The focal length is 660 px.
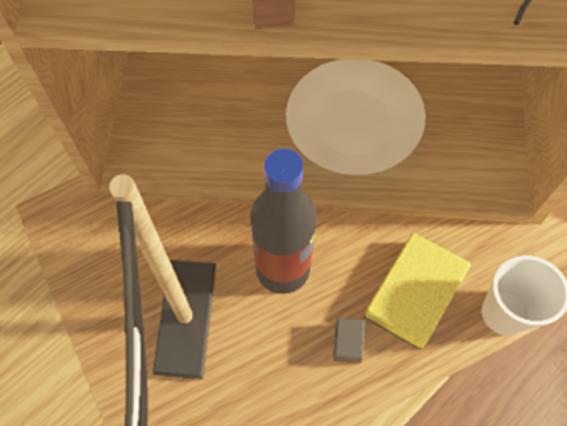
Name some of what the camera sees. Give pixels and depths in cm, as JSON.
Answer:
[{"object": "bottle", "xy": [283, 225], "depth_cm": 56.7}, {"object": "cup", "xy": [524, 296], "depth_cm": 69.8}]

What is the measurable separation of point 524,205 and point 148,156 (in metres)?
0.423

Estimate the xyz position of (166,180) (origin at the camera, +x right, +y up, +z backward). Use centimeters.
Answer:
(-13.6, 3.7, -75.4)

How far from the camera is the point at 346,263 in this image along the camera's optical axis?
0.727m

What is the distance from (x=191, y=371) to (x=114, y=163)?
0.265m

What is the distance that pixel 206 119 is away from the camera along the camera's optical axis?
789 millimetres

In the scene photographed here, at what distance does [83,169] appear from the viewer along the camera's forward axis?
0.706 metres

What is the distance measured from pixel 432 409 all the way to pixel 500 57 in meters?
1.026

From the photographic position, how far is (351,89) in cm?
80.0

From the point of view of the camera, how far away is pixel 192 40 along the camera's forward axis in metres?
0.502

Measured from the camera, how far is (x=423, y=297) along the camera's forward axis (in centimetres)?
68.6

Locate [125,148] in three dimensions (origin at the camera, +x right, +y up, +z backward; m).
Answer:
(-0.189, 0.077, -0.772)

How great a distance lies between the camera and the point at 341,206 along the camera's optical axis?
744 millimetres

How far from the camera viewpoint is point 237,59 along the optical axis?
82.6 cm
